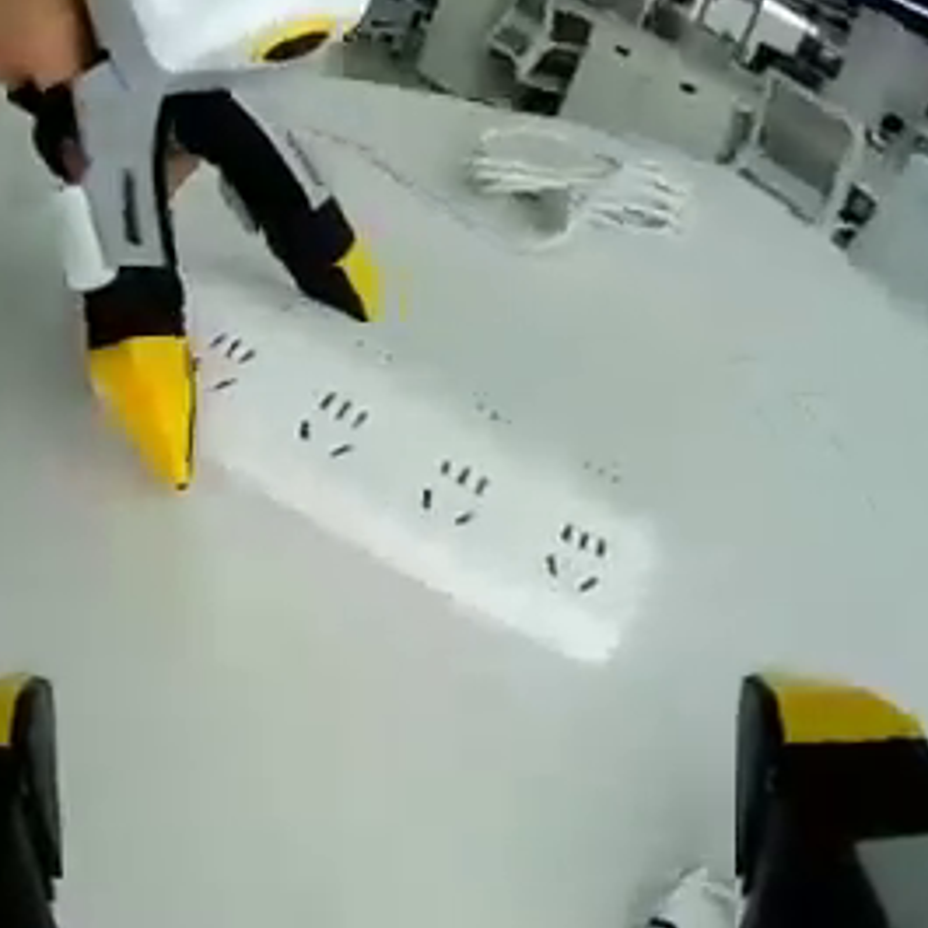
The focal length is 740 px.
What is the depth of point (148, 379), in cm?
21.5
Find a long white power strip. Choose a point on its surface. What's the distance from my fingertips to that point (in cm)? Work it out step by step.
Where the fingertips would meet: pixel (458, 674), depth: about 12.8 cm
Long white power strip: pixel (323, 428), depth: about 24.3 cm
Ahead = object depth - fingertip depth = 24.3 - 12.8 = 11.5 cm
Right of the fingertips: about -3.5 cm
Down from the fingertips: about -3.7 cm
Total distance = sqrt(ahead^2 + right^2 + down^2) = sqrt(11.5^2 + (-3.5)^2 + (-3.7)^2) = 12.6 cm
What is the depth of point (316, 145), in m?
0.522
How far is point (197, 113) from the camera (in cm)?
26.6
